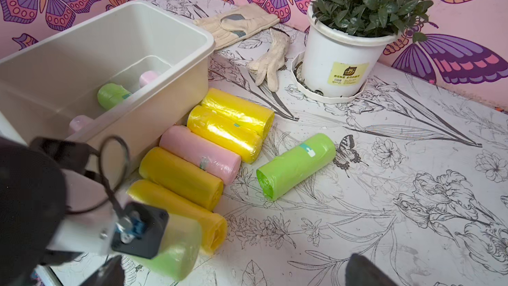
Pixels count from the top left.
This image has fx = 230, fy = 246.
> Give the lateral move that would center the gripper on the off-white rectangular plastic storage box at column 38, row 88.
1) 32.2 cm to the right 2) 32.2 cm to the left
2
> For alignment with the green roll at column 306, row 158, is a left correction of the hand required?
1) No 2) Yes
1
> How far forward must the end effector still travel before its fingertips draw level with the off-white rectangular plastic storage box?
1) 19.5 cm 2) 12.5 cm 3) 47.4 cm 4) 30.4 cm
4
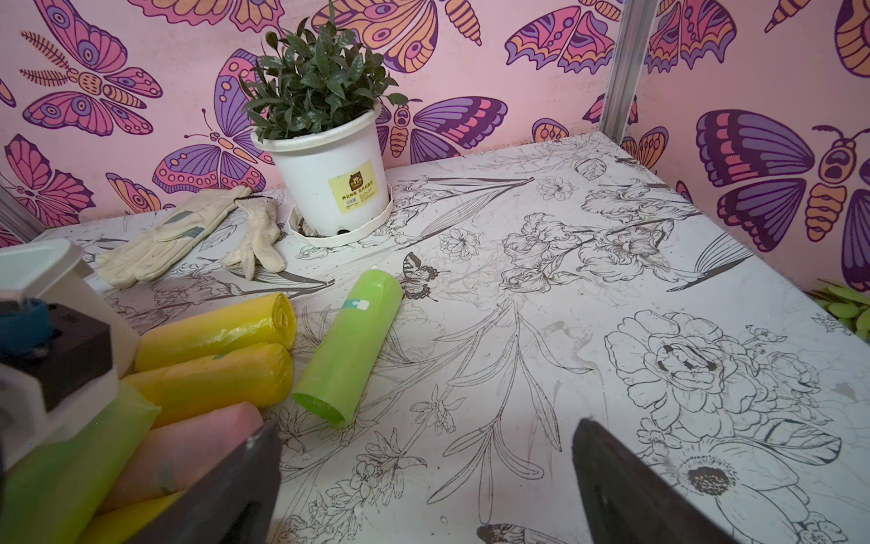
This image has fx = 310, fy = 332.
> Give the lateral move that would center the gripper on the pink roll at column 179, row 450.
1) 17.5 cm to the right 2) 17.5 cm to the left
2
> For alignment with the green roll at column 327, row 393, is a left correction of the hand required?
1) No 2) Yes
2
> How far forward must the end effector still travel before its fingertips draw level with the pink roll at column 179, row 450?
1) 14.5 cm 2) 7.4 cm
2
